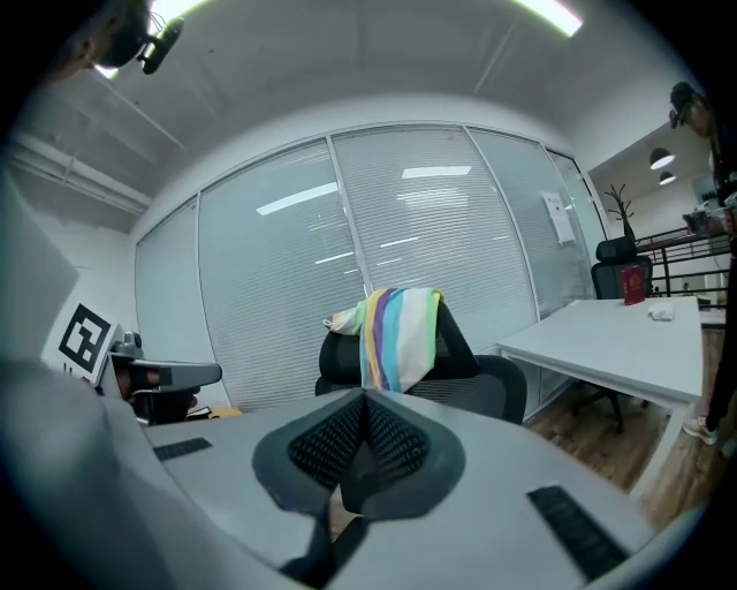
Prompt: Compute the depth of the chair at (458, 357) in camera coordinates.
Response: 28.5 cm.

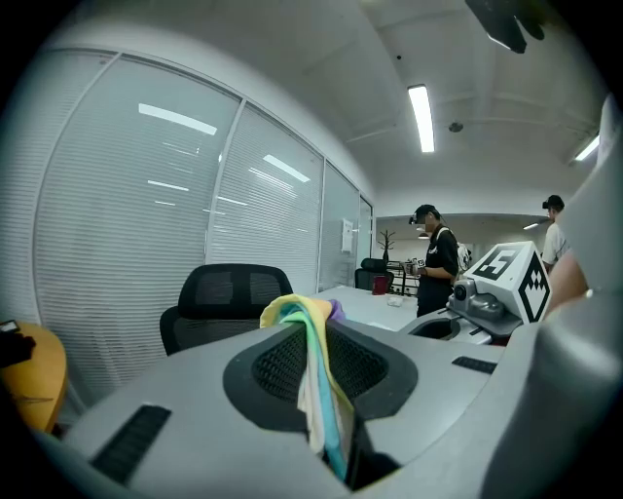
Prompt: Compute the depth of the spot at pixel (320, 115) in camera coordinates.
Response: 148.5 cm.

